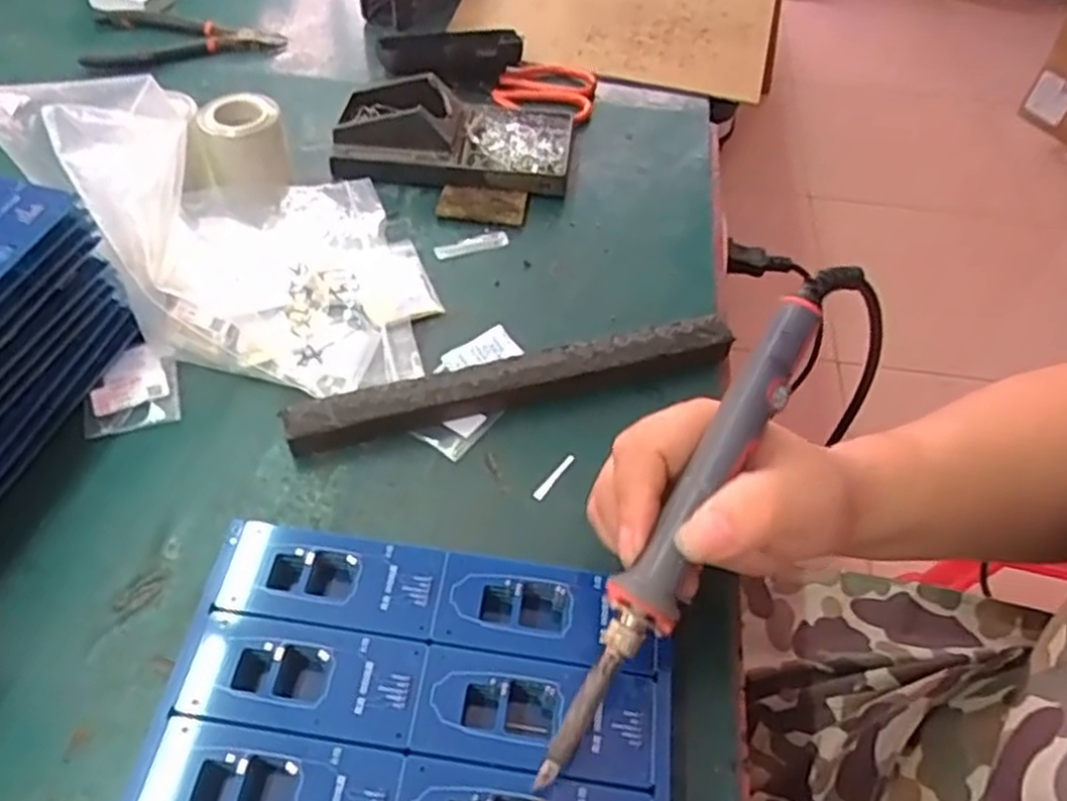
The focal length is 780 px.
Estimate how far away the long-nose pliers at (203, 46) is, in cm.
61.9
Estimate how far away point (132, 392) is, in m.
0.401
